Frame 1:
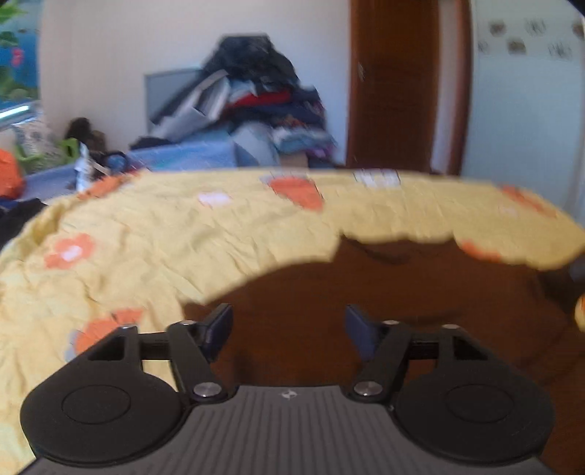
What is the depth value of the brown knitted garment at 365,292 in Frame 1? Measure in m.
0.252 metres
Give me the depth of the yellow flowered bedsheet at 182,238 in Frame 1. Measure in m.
0.336 metres
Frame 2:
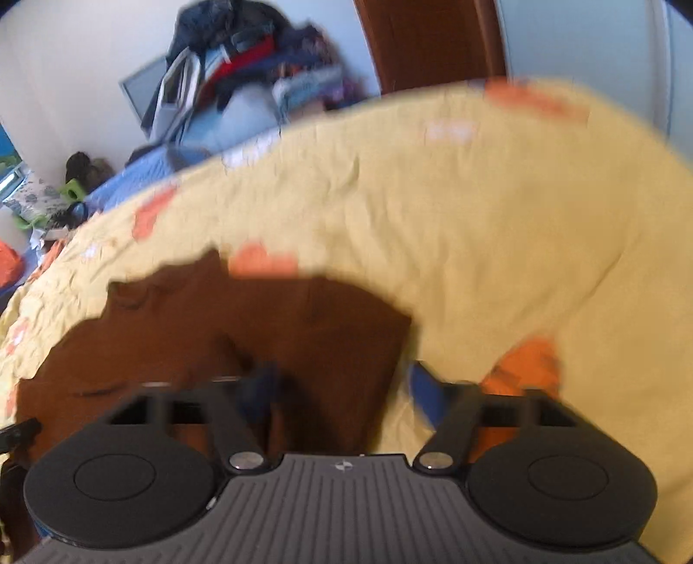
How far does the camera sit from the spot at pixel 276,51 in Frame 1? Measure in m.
1.684 metres
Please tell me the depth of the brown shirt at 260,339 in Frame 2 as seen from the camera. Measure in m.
0.185 metres
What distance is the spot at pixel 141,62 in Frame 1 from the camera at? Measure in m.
1.760 metres
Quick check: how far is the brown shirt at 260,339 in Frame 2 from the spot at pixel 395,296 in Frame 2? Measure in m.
0.084 metres
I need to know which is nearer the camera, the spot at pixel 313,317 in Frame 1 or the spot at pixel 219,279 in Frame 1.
the spot at pixel 313,317 in Frame 1
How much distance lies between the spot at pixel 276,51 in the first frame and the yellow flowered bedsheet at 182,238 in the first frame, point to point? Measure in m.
1.960 metres
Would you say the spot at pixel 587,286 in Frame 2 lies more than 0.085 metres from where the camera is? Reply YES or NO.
YES
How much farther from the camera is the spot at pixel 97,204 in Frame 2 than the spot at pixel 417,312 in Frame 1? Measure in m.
0.522 metres
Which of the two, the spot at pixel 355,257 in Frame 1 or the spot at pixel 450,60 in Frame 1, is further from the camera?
the spot at pixel 450,60 in Frame 1
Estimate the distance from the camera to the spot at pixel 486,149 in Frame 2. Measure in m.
0.257 metres
